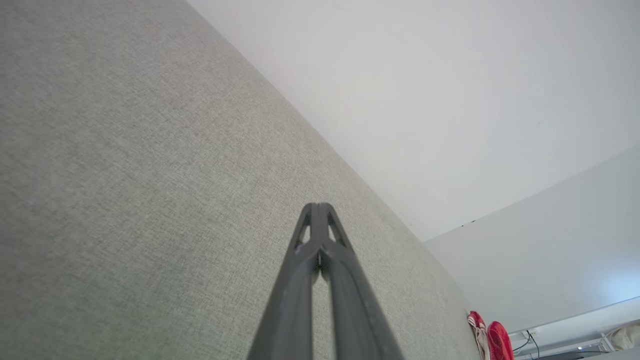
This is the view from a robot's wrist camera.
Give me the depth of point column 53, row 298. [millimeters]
102 mm
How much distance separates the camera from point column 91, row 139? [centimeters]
14.2 cm
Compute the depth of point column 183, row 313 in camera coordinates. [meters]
0.136 m
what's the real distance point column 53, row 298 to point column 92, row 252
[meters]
0.024 m
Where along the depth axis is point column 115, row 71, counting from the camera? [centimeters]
17.8 cm
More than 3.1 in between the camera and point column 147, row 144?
Yep
